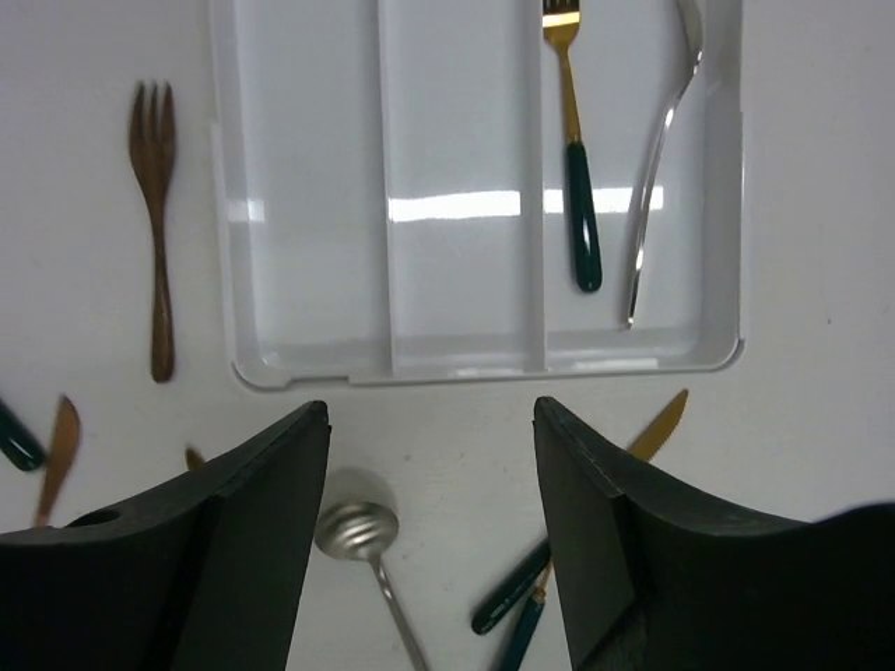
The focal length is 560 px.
In a right-to-left scan of the image, is the dark green handle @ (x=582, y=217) met after or before the midpoint? Answer: before
Were the dark green handle exchanged with an item placed at the very middle of the picture, in which direction, right or left, would the dark green handle be carried? Answer: left
